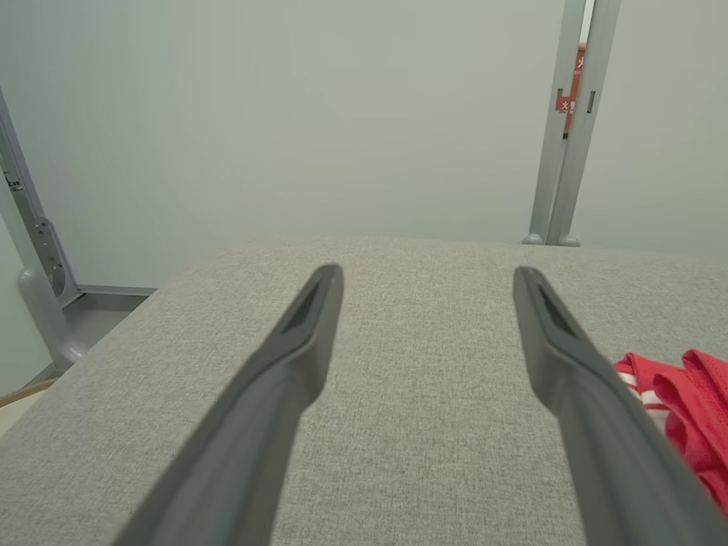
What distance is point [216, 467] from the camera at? That's 6.3 centimetres.
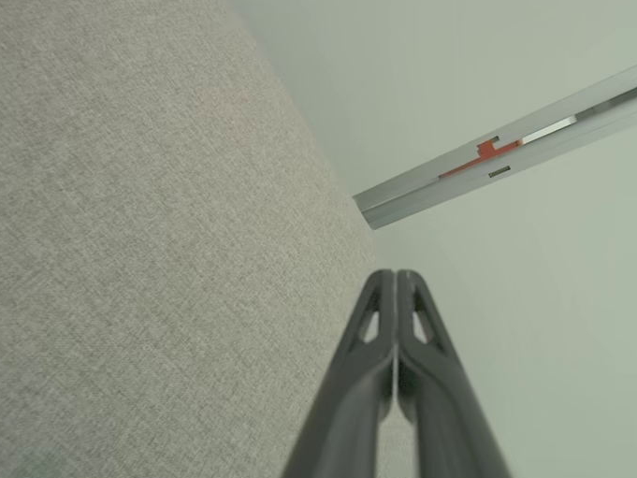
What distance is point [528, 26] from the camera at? That's 60.8 centimetres.
